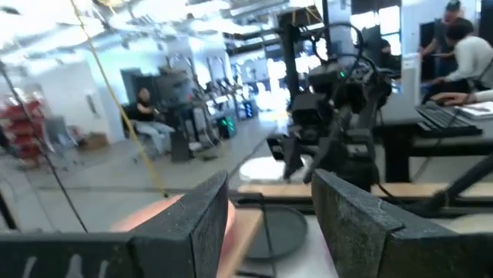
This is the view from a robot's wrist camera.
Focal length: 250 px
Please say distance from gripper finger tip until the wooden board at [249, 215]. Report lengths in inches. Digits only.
12.9
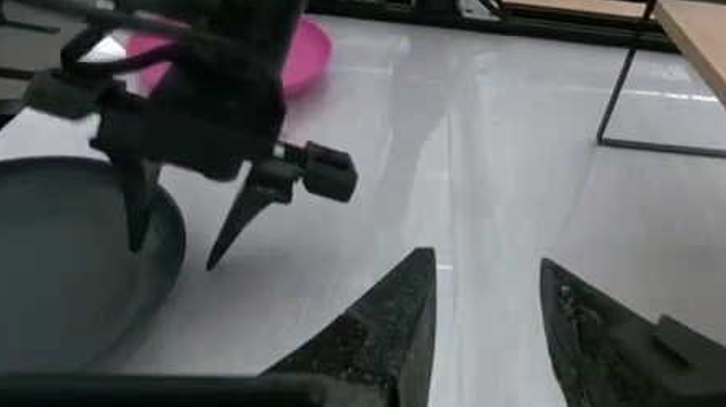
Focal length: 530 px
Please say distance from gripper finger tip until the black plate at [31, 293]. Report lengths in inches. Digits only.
12.8
